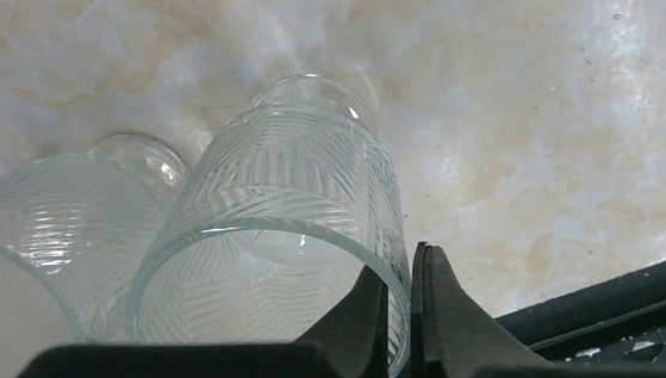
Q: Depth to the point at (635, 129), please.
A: About 23.0cm.
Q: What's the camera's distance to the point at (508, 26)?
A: About 22.1cm.
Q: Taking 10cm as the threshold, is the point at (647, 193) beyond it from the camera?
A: Yes.
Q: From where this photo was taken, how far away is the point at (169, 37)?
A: About 24.2cm.
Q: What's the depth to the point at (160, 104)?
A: About 25.4cm.
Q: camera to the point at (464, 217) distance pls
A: About 25.8cm.
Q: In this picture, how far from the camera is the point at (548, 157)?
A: About 24.1cm.
